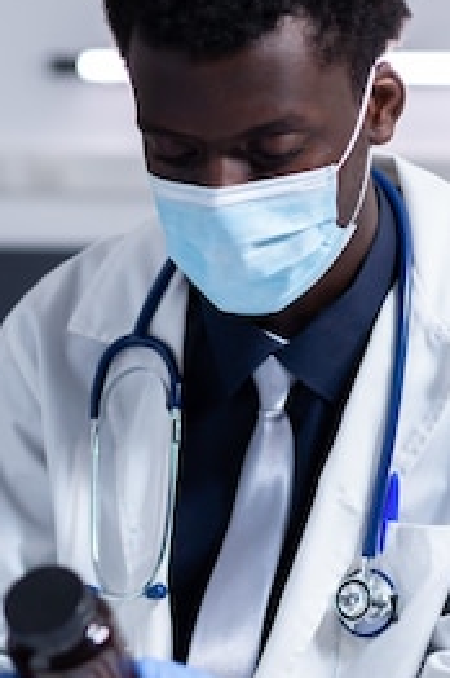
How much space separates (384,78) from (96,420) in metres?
0.35

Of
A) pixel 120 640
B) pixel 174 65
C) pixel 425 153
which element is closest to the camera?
pixel 120 640

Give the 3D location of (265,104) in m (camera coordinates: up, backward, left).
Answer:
(0.17, -1.40, -0.03)

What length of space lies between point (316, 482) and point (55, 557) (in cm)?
23

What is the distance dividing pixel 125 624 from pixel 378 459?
0.75ft

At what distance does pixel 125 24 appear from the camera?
147cm

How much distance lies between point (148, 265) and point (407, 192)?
0.22 m

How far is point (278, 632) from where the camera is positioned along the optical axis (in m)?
1.41

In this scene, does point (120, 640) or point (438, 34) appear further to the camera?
point (438, 34)

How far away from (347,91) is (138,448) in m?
0.32

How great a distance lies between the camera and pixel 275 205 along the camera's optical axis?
1.45 meters

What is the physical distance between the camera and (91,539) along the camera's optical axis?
1.52 metres

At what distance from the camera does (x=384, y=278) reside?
156cm

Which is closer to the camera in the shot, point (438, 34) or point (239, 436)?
point (239, 436)

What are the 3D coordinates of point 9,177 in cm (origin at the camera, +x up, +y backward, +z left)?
(33, -398, 43)

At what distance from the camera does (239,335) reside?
5.05 feet

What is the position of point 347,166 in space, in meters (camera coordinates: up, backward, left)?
(0.13, -1.51, -0.09)

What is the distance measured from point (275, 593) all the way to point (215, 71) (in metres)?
0.38

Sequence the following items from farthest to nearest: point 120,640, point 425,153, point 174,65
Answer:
point 425,153
point 174,65
point 120,640

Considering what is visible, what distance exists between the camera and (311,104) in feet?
4.70

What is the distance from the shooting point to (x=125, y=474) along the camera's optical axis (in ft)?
5.02

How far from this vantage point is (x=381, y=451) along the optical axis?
4.74 feet
